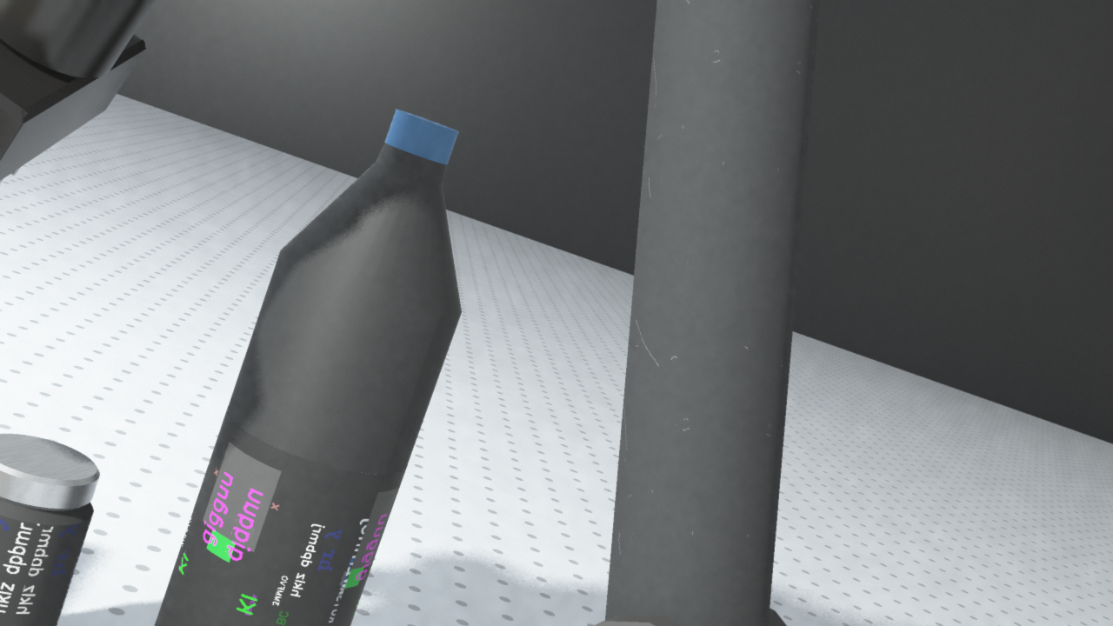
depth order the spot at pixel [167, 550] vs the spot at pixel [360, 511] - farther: The spot at pixel [167, 550].
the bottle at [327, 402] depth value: 0.590 meters.
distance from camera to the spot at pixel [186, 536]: 0.627 meters.
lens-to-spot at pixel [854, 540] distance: 1.575 meters.
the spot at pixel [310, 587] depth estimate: 0.607 meters.
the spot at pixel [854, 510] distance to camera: 1.746 meters.
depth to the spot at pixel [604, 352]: 2.321 meters.
